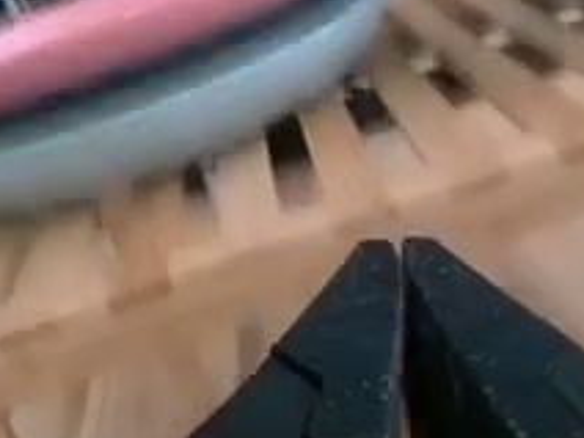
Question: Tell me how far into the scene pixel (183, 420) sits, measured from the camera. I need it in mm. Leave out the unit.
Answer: 463

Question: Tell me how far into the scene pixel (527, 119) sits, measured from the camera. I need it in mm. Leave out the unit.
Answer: 227

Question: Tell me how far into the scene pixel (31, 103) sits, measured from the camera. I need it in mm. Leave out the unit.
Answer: 237

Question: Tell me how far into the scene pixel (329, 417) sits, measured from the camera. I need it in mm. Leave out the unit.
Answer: 66

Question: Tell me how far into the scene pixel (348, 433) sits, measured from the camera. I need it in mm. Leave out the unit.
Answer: 64

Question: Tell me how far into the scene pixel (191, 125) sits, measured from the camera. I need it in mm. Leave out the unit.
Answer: 248

